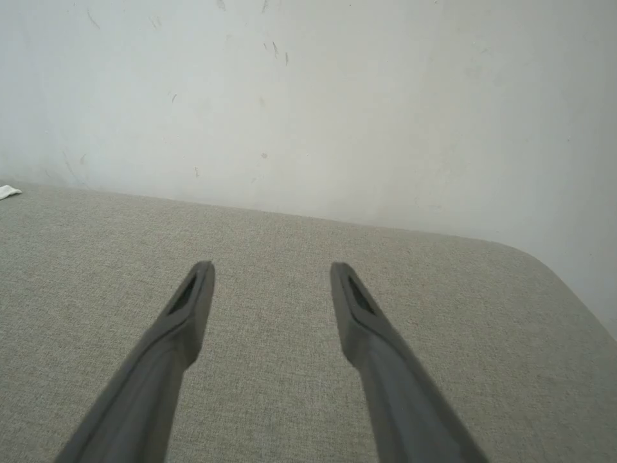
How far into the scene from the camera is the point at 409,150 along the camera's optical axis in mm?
537

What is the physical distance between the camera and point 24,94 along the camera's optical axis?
0.522 metres

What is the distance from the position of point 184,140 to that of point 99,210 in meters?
0.198

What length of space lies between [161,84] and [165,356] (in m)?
0.544

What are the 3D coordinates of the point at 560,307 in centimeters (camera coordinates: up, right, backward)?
(-8.7, 28.5, -37.9)

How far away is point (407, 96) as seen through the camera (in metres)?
0.499

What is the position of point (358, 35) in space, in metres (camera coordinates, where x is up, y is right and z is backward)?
(0.268, 0.066, -0.463)

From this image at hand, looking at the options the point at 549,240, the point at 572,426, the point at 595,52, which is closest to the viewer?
the point at 572,426

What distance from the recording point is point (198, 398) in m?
0.217

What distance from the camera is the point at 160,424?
2.59 inches

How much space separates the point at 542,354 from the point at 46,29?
0.783m

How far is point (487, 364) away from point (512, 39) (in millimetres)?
425

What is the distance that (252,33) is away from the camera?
0.466m

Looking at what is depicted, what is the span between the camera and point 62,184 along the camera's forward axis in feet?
2.017

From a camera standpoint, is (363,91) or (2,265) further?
(363,91)

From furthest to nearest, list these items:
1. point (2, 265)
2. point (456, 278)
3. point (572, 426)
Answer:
point (456, 278)
point (2, 265)
point (572, 426)

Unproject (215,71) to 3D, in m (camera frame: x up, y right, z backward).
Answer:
(0.246, -0.143, -0.491)

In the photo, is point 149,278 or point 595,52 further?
point 595,52

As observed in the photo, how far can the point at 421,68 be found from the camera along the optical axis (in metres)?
0.480

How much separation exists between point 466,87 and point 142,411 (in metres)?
0.555

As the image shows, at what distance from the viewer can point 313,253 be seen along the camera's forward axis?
40.1cm

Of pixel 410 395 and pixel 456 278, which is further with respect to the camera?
pixel 456 278

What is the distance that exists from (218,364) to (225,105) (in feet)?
1.374
